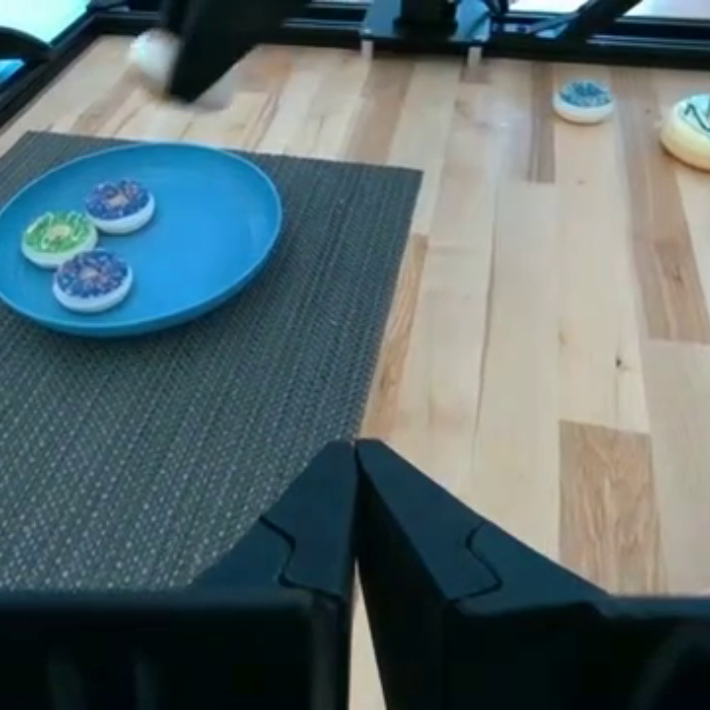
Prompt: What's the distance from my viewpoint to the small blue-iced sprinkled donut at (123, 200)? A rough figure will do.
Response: From the viewpoint of this photo, the small blue-iced sprinkled donut at (123, 200) is 0.46 metres away.

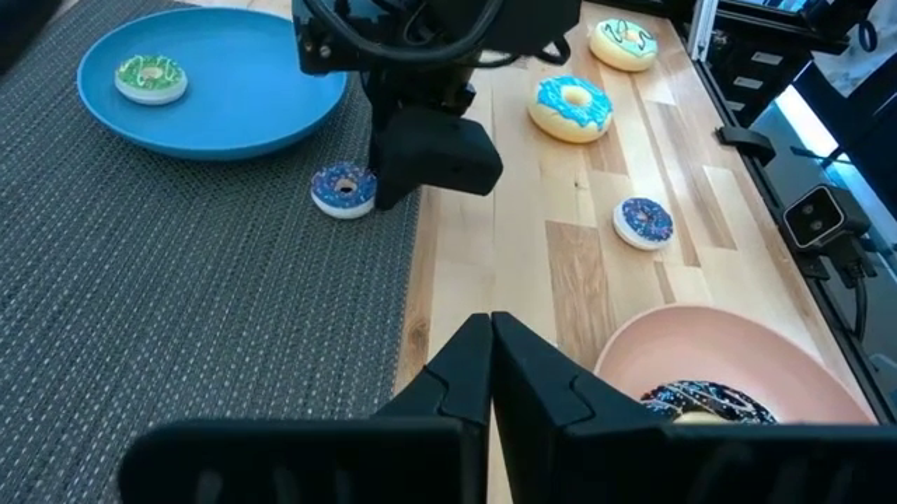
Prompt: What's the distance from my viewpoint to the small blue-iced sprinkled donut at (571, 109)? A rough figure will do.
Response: From the viewpoint of this photo, the small blue-iced sprinkled donut at (571, 109) is 0.43 metres away.

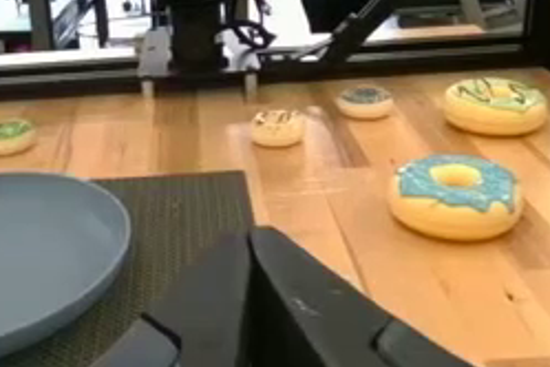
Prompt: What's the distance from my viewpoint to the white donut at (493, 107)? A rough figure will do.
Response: From the viewpoint of this photo, the white donut at (493, 107) is 0.59 metres away.

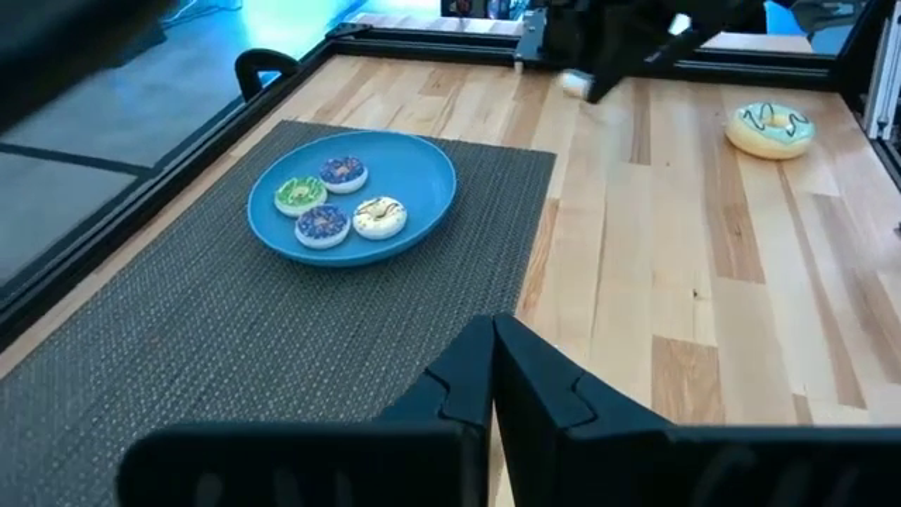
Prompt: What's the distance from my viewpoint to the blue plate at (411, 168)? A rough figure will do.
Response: From the viewpoint of this photo, the blue plate at (411, 168) is 0.48 metres away.

